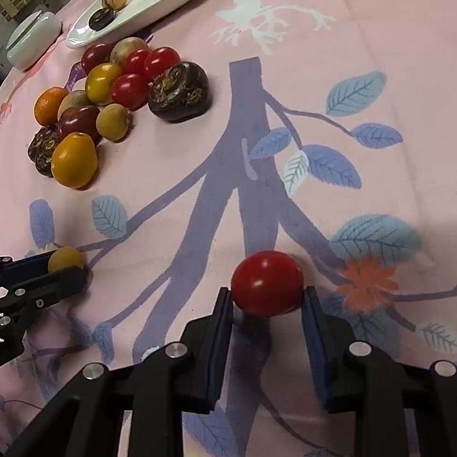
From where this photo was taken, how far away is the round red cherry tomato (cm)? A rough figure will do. 11
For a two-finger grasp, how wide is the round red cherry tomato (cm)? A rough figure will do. 3
